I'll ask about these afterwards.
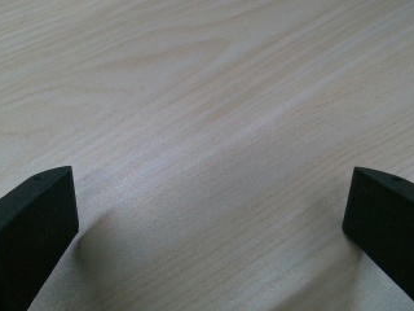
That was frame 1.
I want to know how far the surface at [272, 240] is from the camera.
12.9 cm

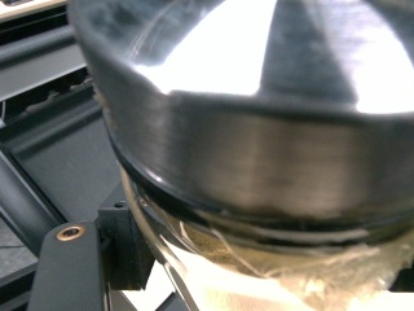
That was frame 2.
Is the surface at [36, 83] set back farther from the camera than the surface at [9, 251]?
yes

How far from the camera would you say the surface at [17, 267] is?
114.3 cm

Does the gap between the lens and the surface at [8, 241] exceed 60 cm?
yes

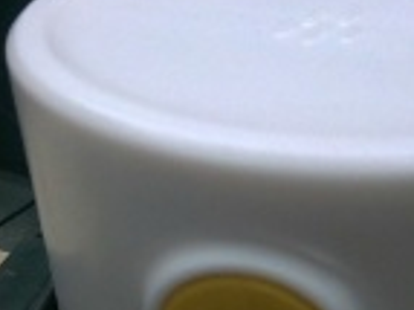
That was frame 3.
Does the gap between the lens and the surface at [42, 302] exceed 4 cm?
yes

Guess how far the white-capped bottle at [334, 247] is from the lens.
4.6 cm

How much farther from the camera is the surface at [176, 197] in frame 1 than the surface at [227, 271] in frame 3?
8.8 cm

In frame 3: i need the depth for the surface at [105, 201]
5.1 cm

